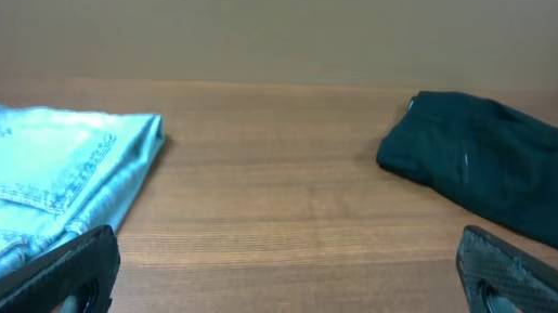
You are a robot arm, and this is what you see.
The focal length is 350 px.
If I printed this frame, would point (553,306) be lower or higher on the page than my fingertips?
Lower
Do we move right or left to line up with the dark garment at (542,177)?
Right
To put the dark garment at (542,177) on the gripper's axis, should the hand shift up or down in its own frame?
Down
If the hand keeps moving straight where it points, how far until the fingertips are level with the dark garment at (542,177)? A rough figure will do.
9 inches
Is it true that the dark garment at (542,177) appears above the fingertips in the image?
Yes
